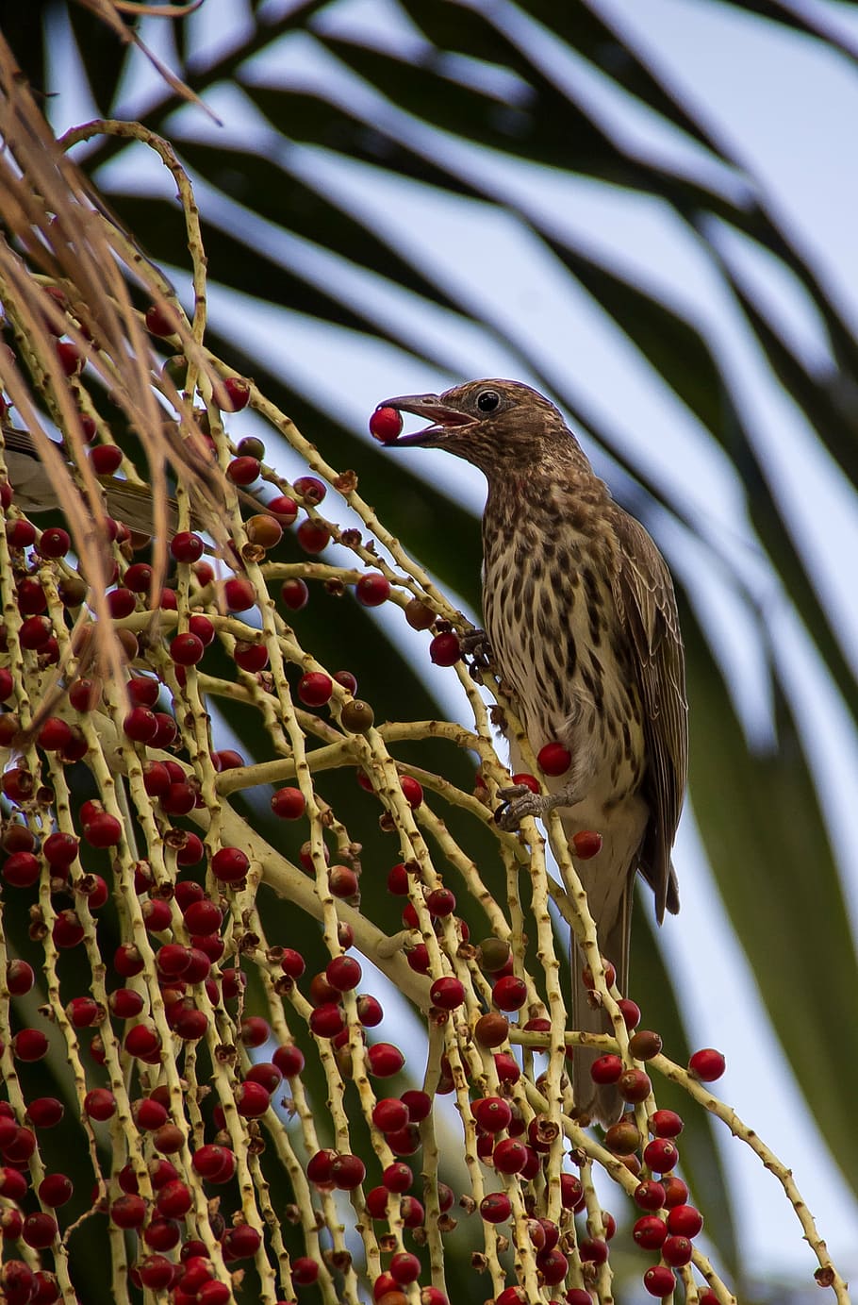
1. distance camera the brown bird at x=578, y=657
roughly 821 mm
